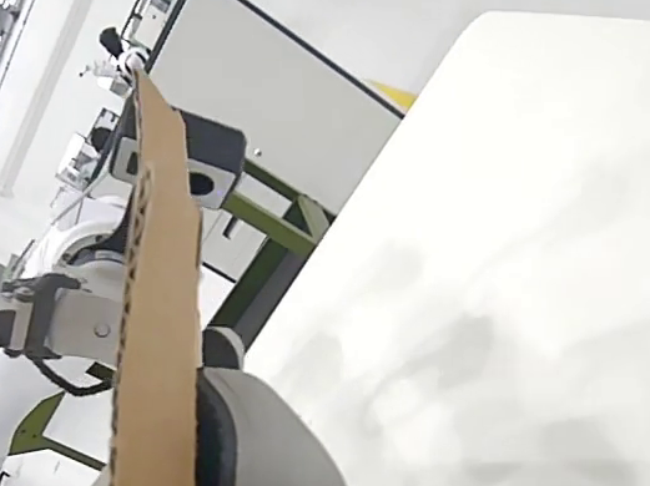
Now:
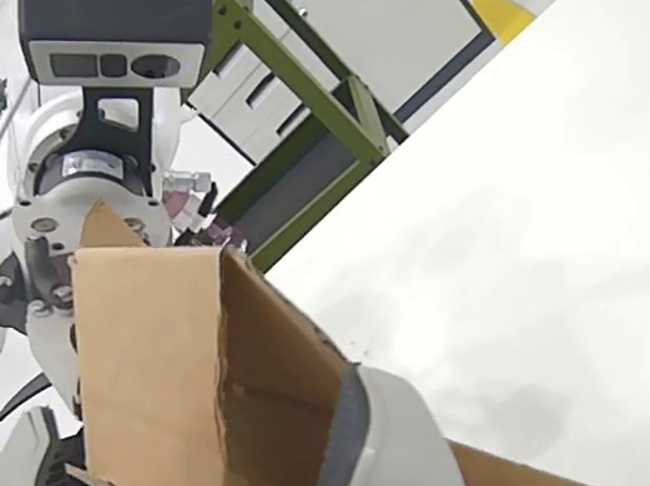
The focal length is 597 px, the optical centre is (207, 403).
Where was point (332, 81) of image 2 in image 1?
[284, 206]
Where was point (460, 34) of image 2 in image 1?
hidden
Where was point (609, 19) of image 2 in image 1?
[457, 104]
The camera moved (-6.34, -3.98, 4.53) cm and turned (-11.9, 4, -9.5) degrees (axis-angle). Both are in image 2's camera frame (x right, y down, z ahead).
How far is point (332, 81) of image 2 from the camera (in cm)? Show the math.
In image 1: (284, 206)
Lens distortion: small
With the camera's turn undone = (284, 206) rotated by (11.9, -4, 9.5) degrees = (292, 73)
Parallax in x = 292 - 332 = -40 px
Pixels from centre = 292 - 207 = 85 px
Depth = (focal length * move right - pixels from centre * move ahead) / parallax = (597 * (-6.34) - 85 * 4.53) / (-40) = (-3784.98 - 385.05) / (-40) = -4170.03 / (-40) = 104.3 cm
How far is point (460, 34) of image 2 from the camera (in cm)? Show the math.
In image 1: hidden, so can't triangulate
Estimated depth: about 138.9 cm
